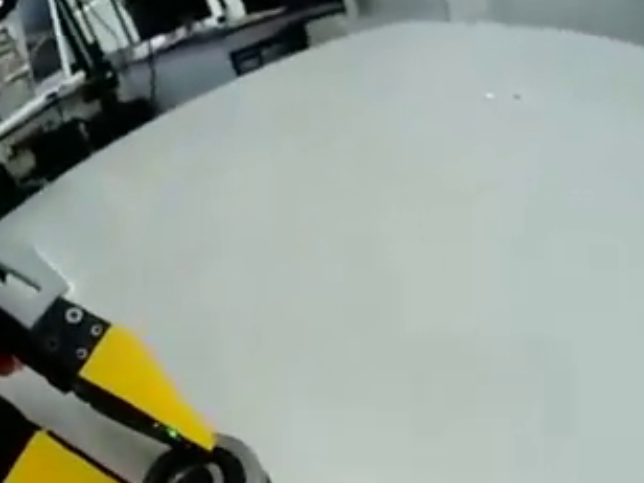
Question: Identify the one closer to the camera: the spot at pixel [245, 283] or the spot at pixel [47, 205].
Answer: I'd say the spot at pixel [245, 283].

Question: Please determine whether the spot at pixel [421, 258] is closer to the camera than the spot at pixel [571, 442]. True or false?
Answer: false

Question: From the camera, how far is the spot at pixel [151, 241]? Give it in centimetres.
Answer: 28.8 centimetres or so.

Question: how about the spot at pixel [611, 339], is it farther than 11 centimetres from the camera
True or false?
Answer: true

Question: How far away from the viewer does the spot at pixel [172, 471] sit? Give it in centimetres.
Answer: About 11.5 centimetres.

